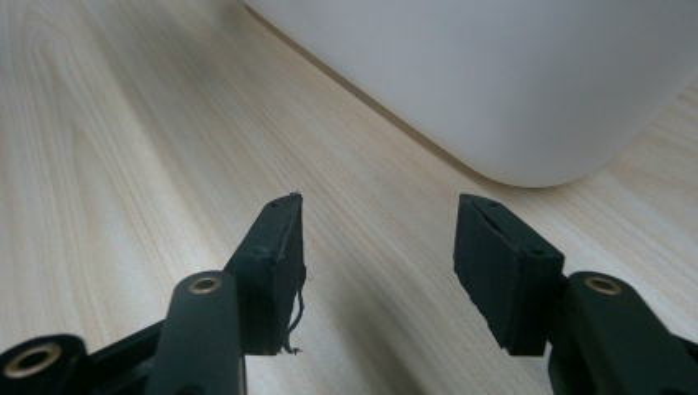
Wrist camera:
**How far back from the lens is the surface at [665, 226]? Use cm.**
It's about 12.7 cm away.

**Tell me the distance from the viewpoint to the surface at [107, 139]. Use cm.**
18.5 cm from the camera.

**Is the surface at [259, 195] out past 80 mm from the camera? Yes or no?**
yes

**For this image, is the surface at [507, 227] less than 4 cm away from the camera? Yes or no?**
no

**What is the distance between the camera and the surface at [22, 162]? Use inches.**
Looks like 7.3 in.

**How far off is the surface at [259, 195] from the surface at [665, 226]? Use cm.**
Just about 15.5 cm.

